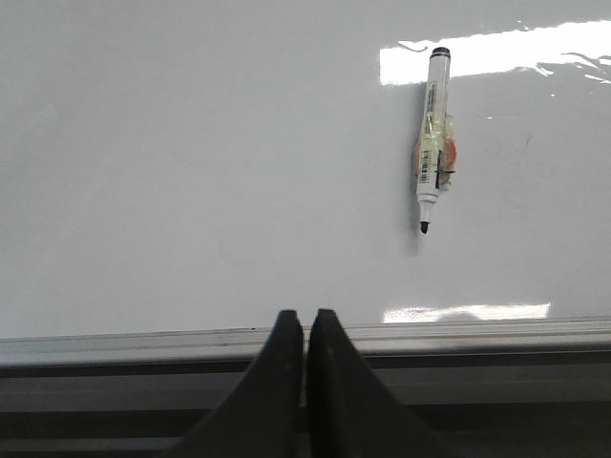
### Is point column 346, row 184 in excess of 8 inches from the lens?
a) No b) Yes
b

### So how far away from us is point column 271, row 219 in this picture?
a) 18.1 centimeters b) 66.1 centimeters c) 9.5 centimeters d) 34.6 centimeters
d

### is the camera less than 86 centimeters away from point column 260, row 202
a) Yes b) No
a

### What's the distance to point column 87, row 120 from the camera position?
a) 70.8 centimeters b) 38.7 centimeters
b

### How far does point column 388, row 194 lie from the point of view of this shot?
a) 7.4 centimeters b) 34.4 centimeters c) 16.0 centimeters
b

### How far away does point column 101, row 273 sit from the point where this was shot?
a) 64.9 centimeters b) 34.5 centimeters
b

